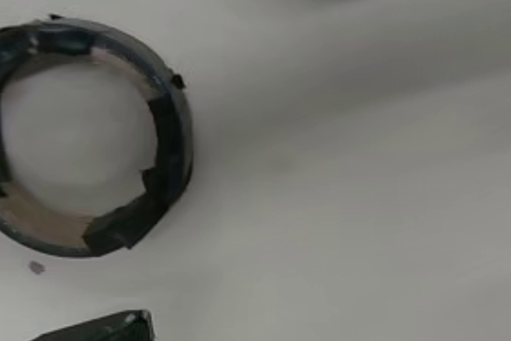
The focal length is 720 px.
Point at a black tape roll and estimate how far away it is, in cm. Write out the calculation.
Location: (44, 230)
Endpoints: (69, 19), (69, 256)
Span in pixels = 256 - 19 = 237 px
Actual span ≈ 4.4 cm
Depth = focal length · actual span / span in pixels = 720 · 4.4 / 237 = 13.4 cm
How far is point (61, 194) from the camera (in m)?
0.149
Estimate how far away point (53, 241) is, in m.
0.141
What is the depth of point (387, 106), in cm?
14.3
